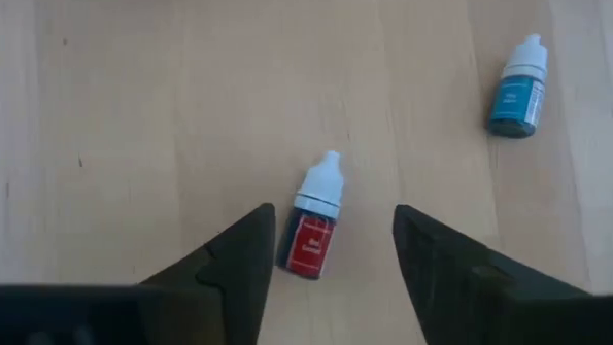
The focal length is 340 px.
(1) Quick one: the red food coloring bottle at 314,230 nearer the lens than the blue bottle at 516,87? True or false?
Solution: true
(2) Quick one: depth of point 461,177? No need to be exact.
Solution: It's about 16 centimetres away.
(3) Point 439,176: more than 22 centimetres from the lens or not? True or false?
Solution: false
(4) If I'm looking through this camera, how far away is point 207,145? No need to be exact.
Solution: Somewhere near 13 centimetres.
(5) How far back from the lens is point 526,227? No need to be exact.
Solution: About 16 centimetres.
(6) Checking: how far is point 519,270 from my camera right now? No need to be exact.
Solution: It's roughly 7 centimetres from the lens.
